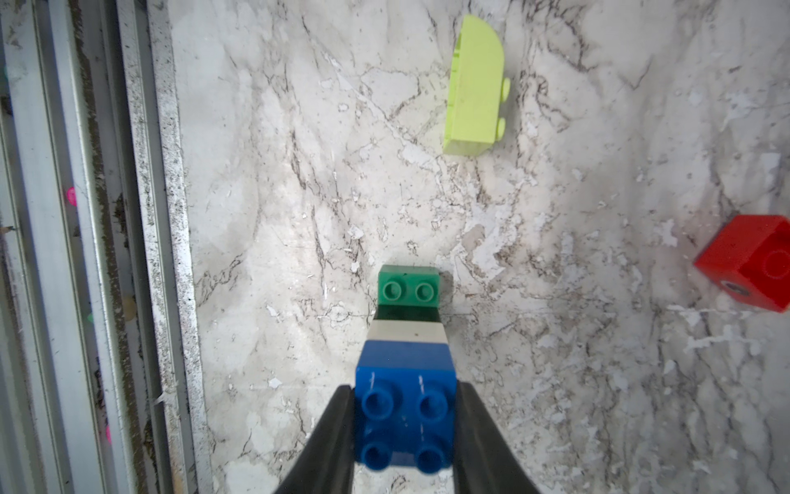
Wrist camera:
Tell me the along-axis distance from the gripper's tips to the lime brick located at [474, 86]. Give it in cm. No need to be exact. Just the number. 7
